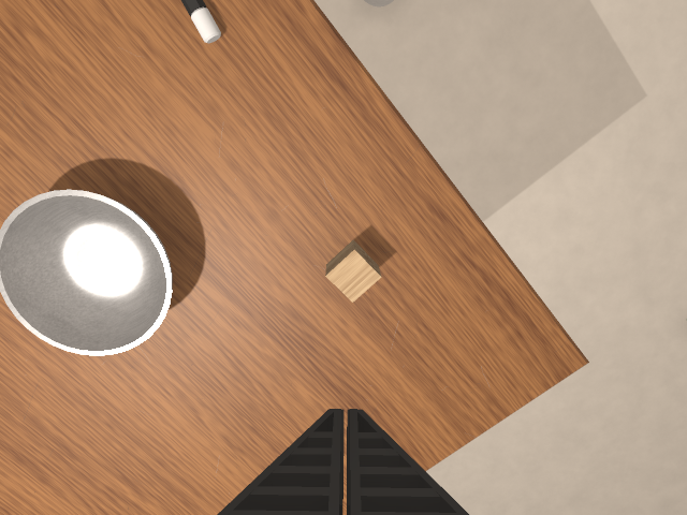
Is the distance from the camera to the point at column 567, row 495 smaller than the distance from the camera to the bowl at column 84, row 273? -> no
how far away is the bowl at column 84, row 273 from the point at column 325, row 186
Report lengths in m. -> about 0.152 meters
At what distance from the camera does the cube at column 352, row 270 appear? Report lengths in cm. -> about 24.6 centimeters
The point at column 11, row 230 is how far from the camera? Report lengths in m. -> about 0.233 meters
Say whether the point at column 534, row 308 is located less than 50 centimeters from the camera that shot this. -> yes
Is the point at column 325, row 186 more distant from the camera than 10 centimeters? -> yes
